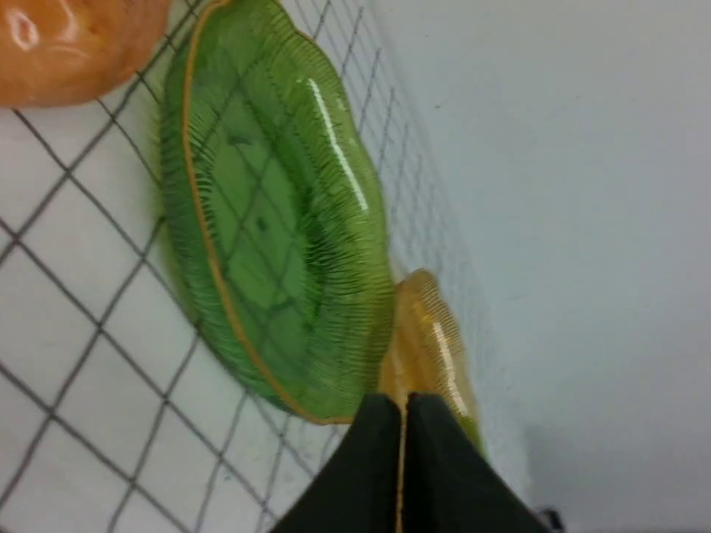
Q: Which one is closer up, the spot at pixel x=405, y=443 or the spot at pixel x=475, y=163?
A: Closer: the spot at pixel x=405, y=443
Q: Give me the direct distance from the spot at pixel x=524, y=165 to the spot at pixel x=110, y=239. Measure in millimeters.
A: Around 651 millimeters.
Q: What distance is there between the spot at pixel x=510, y=321 and the spot at pixel x=405, y=443, in millimeters?
A: Straight line: 971 millimeters.
Q: How far is the spot at pixel x=20, y=154 from the spot at pixel x=24, y=67, in millimeters?
A: Estimated: 47 millimeters.
Q: Check whether the distance from the camera to the spot at pixel x=20, y=154 is below 200 millimeters. Write 1 for yes and 0 for no.
A: 0
